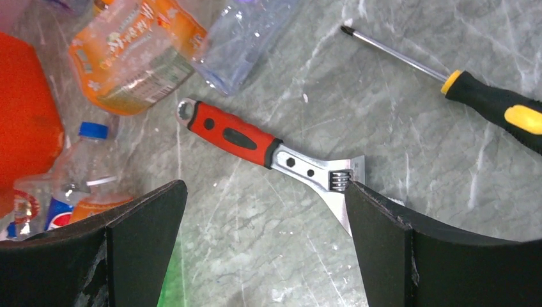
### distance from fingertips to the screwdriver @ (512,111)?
The gap is 166 millimetres.

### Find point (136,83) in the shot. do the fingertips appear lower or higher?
In the shot, the fingertips appear lower than point (136,83).

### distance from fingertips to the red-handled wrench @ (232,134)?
The gap is 130 millimetres.

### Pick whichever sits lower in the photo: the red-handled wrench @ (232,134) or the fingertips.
In the photo, the fingertips appear lower than the red-handled wrench @ (232,134).

